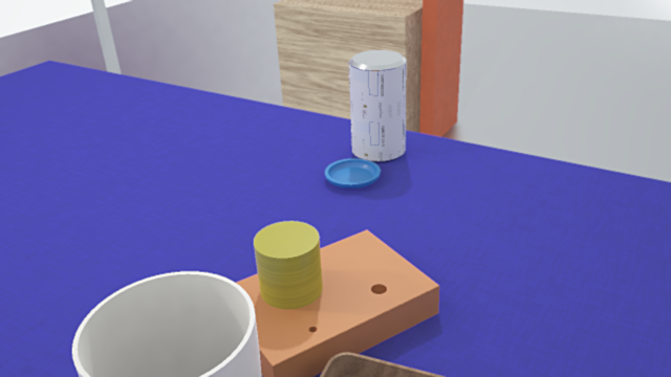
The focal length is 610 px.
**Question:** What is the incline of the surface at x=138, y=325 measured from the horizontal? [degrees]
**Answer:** 88

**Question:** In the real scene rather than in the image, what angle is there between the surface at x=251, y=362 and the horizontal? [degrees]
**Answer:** 89

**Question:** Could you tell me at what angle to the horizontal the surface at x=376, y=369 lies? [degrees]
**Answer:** 90

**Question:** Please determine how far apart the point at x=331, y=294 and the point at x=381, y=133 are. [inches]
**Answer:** 11.1

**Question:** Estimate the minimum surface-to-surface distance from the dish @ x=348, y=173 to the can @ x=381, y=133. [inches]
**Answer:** 0.4

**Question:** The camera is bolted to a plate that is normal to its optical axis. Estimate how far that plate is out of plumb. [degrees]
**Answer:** 29

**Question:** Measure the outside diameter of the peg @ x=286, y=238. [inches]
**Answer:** 2.0

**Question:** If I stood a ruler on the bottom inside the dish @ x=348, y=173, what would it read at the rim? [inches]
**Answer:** 0.3

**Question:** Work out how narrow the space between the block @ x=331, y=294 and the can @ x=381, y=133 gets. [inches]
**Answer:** 7.3

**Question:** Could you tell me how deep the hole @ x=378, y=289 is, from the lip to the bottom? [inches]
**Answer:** 0.3

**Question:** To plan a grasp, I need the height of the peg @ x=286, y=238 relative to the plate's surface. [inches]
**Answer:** 1.9

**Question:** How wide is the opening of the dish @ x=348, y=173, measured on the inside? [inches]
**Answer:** 2.2

